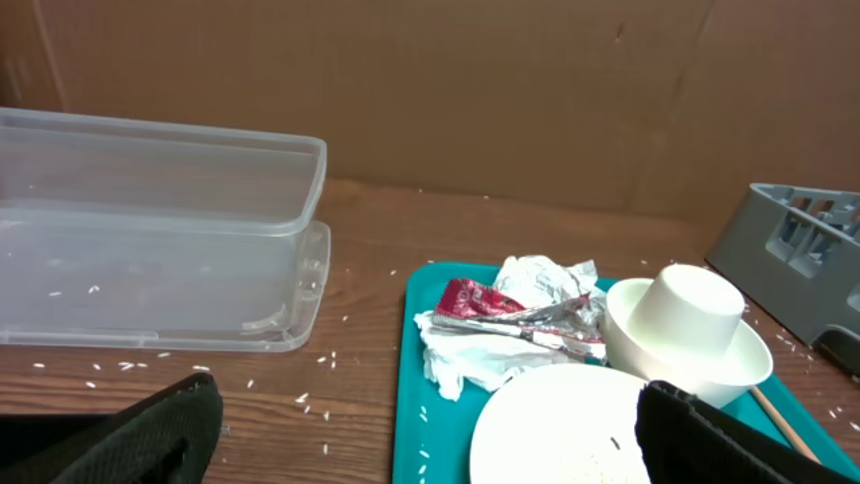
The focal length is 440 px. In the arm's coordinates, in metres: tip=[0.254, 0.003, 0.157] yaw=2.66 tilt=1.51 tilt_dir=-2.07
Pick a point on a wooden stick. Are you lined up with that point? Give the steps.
Wooden stick: pixel (784, 428)
Spot straight below the gripper: below the image
Offset right in the image ~ 0.287 m
Offset up in the image ~ 0.142 m
Image right, in the arm's axes = (cos(yaw), sin(yaw)) = (cos(2.66), sin(2.66)) = (-0.886, 0.463)
Image up, in the arm's axes = (-sin(yaw), cos(yaw)) = (-0.463, -0.886)
Move = offset right * image right + offset up * image up = 0.287 * (-0.886, 0.463) + 0.142 * (-0.463, -0.886) = (-0.320, 0.007) m
Target = tip + move = (0.254, 0.003) + (-0.320, 0.007) = (-0.066, 0.010) m
Length of the move = sqrt((-0.320)**2 + 0.007**2) = 0.320 m
Lined up (within 0.02 m)? 0.320 >= 0.02, so no
